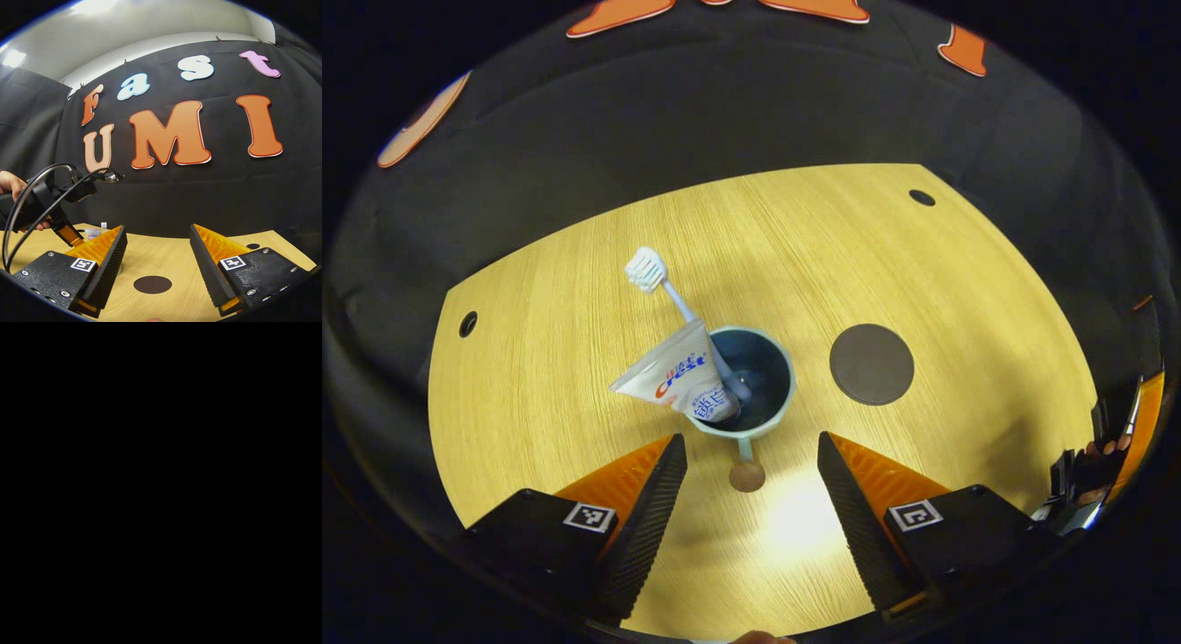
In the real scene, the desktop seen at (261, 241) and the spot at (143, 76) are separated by 42.4 in, point to point.
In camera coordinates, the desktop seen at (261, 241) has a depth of 13.7 in.
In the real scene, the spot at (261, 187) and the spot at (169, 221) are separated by 16.0 in, point to point.
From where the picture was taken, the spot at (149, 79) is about 26.8 in away.
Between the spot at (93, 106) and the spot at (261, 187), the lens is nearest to the spot at (261, 187).
